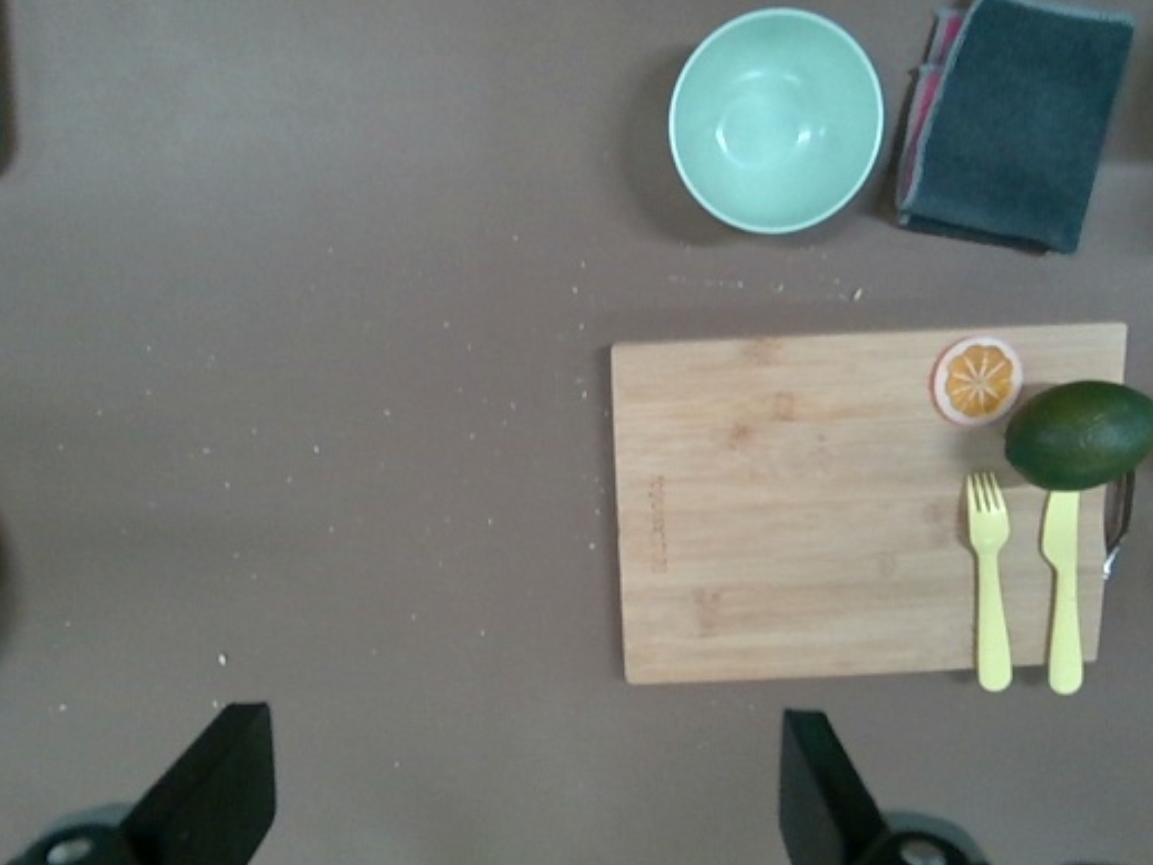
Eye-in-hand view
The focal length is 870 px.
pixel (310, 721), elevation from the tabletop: 0.0 centimeters
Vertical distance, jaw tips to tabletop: 40.8 centimeters
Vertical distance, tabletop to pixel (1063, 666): 1.9 centimeters
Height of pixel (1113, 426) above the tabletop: 8.1 centimeters
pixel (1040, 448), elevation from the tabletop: 6.2 centimeters
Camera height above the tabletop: 55.5 centimeters
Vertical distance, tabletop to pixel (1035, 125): 2.0 centimeters
